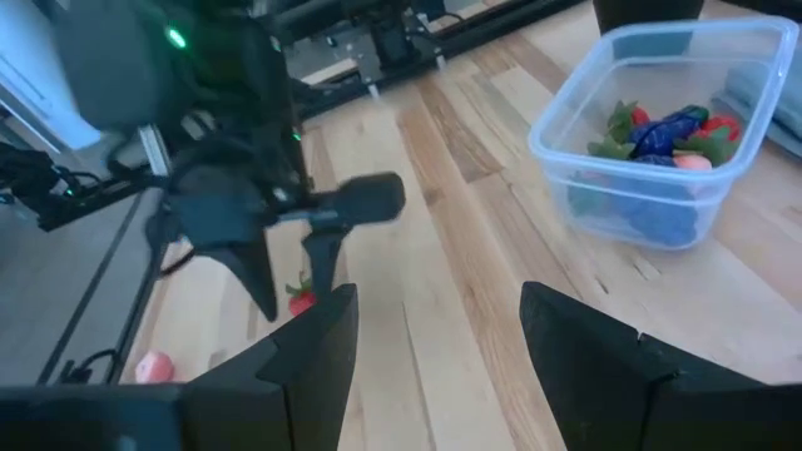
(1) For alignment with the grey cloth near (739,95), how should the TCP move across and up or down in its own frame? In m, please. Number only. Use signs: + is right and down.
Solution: 0.248, -0.042
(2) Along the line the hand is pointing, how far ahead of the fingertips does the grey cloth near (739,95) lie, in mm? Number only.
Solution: 232
